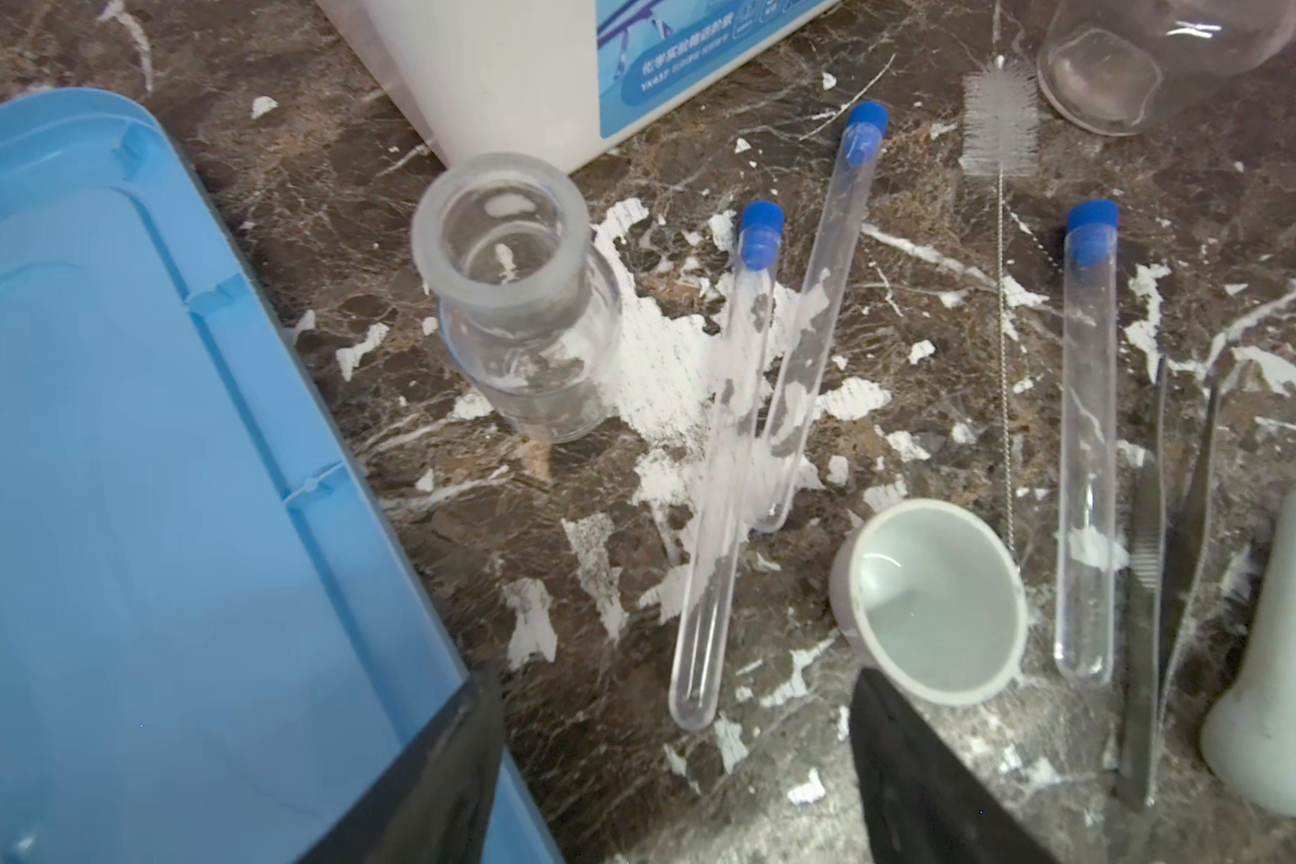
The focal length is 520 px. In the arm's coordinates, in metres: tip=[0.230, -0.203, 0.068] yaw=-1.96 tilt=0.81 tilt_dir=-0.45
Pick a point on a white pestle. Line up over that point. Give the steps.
White pestle: pixel (1279, 661)
Where the gripper would land: (654, 662)
Offset right in the picture ≈ 0.180 m
Offset up in the picture ≈ -0.001 m
Picture right, in the arm's axes = (cos(yaw), sin(yaw)) = (cos(-1.96), sin(-1.96)) = (-0.379, -0.925)
Picture up, in the arm's axes = (-sin(yaw), cos(yaw)) = (0.925, -0.379)
Move = offset right * picture right + offset up * picture up = 0.180 * (-0.379, -0.925) + (-0.001) * (0.925, -0.379) = (-0.069, -0.166) m
New position = tip + move = (0.230, -0.203) + (-0.069, -0.166) = (0.161, -0.369) m
Distance to move = sqrt((-0.069)^2 + (-0.166)^2) = 0.180 m
Lined up before moving (within 0.02 m)? 0.180 >= 0.02, so no
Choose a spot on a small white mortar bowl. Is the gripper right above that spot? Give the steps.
Small white mortar bowl: pixel (936, 606)
Where the gripper would land: (654, 662)
Offset right in the picture ≈ 0.078 m
Offset up in the picture ≈ 0.013 m
Picture right, in the arm's axes = (cos(yaw), sin(yaw)) = (cos(-1.96), sin(-1.96)) = (-0.379, -0.925)
Picture up, in the arm's axes = (-sin(yaw), cos(yaw)) = (0.925, -0.379)
Move = offset right * picture right + offset up * picture up = 0.078 * (-0.379, -0.925) + 0.013 * (0.925, -0.379) = (-0.018, -0.077) m
New position = tip + move = (0.230, -0.203) + (-0.018, -0.077) = (0.212, -0.280) m
Distance to move = sqrt((-0.018)^2 + (-0.077)^2) = 0.079 m
Lined up (within 0.02 m)? 0.079 >= 0.02, so no
